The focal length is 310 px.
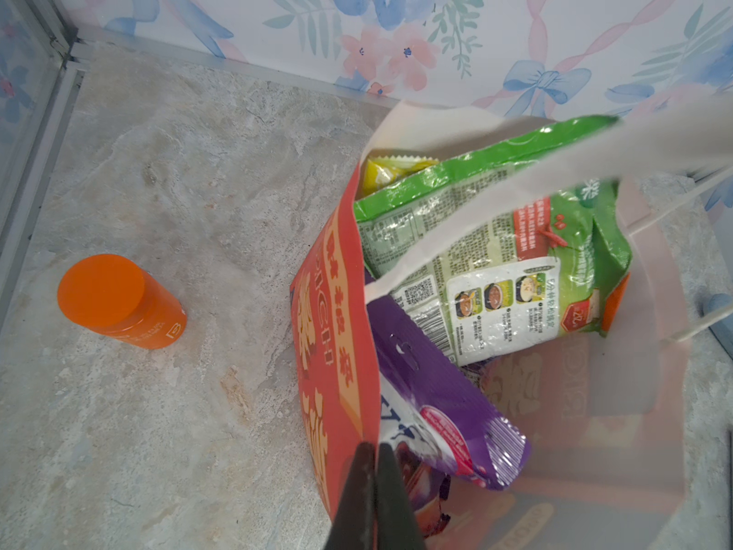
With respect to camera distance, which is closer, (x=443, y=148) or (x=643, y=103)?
(x=443, y=148)

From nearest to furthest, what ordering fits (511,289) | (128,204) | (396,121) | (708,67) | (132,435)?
(396,121), (511,289), (132,435), (128,204), (708,67)

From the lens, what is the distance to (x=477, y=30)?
1.417 feet

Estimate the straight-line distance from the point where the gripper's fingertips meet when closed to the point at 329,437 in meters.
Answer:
0.053

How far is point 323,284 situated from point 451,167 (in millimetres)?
75

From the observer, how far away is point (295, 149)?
0.425m

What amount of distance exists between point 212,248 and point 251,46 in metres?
0.290

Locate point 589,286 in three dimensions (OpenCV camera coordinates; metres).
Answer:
(0.126, 0.006, 0.168)

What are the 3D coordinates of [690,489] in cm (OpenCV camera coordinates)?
(46.6, 28.7, 41.7)

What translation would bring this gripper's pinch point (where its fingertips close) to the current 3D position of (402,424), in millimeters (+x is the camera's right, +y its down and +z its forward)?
(13, 11, 44)

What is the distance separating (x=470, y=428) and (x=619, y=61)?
622mm

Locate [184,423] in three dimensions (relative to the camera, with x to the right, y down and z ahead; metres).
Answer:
(-0.174, 0.133, 0.300)

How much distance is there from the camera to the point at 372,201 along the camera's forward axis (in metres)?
0.142

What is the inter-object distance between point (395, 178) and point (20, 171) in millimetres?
442

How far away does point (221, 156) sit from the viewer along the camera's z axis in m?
0.395

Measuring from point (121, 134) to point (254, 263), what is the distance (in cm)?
20.9

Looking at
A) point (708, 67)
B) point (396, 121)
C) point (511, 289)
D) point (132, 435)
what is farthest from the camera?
point (708, 67)

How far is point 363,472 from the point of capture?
7.8 cm

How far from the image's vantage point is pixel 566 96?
52.6 cm

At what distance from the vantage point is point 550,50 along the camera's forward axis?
45.7 cm

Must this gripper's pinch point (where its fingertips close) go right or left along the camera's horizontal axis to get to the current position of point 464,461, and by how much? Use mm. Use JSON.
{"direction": "right", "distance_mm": 38}

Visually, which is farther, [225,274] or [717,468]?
[717,468]

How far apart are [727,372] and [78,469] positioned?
91.0 cm

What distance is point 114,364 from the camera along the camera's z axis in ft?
0.991

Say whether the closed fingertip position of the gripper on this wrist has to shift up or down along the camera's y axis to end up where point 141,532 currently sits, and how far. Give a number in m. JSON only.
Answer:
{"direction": "down", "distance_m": 0.154}

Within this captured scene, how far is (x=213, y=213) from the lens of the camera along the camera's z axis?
370mm

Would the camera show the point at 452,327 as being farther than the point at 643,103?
No
